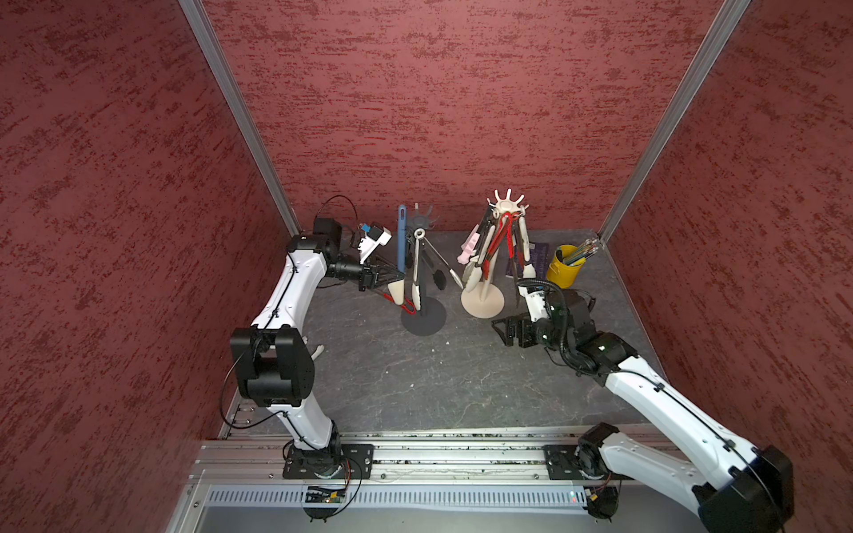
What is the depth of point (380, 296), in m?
1.05
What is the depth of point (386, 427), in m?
0.81
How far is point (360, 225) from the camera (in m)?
0.69
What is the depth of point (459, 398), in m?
0.85
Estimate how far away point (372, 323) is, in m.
0.99
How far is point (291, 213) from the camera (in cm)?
118.3
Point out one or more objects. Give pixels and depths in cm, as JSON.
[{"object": "small red silicone tongs", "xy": [508, 216], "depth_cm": 70.4}, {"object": "pink handled tweezers tongs", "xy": [468, 248], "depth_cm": 80.0}, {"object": "red looped long steel tongs", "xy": [512, 218], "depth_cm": 71.8}, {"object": "scalloped steel serving tongs", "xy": [473, 270], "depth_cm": 82.2}, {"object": "purple book", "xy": [540, 254], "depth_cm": 116.0}, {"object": "cream utensil rack stand", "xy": [482, 300], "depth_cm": 103.8}]
